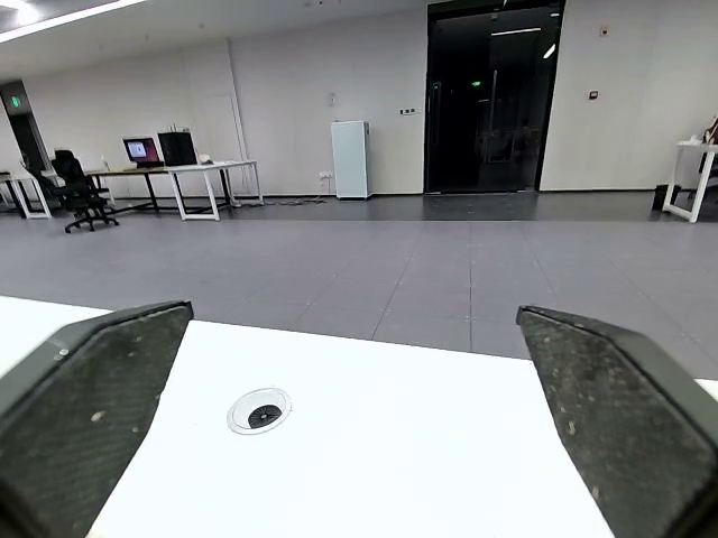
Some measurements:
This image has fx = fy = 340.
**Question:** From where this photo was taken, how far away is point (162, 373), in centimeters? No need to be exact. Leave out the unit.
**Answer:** 8

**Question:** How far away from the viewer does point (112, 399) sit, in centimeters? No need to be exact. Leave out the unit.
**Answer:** 7

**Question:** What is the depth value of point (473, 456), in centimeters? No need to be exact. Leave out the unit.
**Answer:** 25

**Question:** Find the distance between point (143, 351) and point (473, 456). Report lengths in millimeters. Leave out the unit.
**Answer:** 244

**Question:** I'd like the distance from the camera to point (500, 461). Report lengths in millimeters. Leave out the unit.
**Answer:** 244

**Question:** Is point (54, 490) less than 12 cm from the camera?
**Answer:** yes

